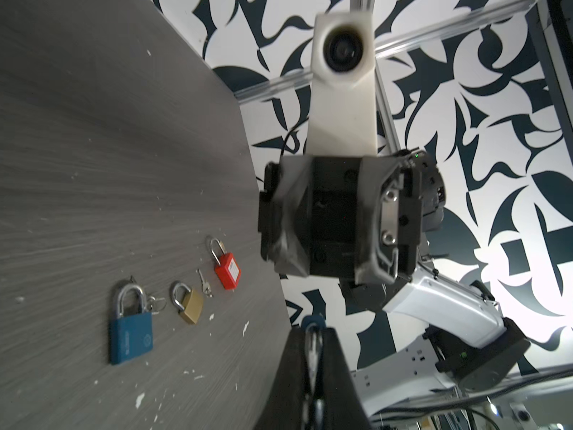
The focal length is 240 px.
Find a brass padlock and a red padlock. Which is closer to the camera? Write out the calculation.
Brass padlock: at (190, 306), depth: about 30.8 cm
Red padlock: at (228, 272), depth: about 40.3 cm
Depths: 30.8 < 40.3
Closer: brass padlock
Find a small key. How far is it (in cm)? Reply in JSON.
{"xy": [205, 282], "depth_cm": 36.3}
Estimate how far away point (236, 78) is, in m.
0.73
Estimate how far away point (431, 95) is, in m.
0.76
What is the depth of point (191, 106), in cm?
46.0
